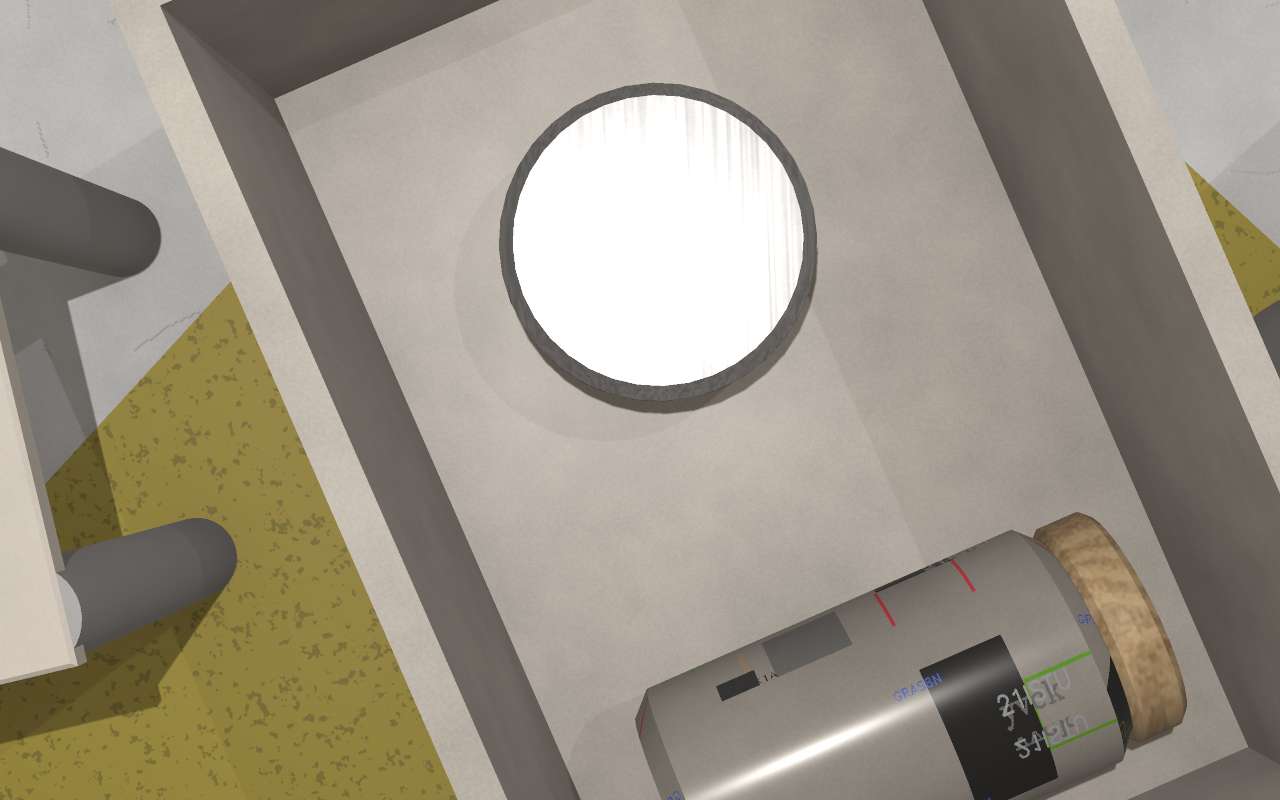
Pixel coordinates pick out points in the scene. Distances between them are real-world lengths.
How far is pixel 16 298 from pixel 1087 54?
30.6 cm

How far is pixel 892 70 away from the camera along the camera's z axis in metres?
0.49

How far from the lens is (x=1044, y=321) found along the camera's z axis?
1.611ft

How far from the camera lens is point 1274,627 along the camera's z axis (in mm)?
419

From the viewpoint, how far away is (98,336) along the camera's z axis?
0.50 m

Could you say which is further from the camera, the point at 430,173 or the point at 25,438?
the point at 430,173

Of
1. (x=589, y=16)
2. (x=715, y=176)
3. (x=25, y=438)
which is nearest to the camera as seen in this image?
(x=25, y=438)

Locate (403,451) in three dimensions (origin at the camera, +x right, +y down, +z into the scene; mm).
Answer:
(-61, 13, 444)

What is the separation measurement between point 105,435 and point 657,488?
15.9cm

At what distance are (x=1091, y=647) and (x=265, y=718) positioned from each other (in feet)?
0.76

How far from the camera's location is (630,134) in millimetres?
456

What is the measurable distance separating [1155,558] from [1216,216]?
99 mm

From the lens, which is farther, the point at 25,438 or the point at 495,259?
the point at 495,259

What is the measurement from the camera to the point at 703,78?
19.33 inches

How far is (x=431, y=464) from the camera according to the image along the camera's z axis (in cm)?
48.6

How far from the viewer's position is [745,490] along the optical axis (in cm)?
49.1

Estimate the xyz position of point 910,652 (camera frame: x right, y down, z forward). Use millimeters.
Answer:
(68, 63, 431)
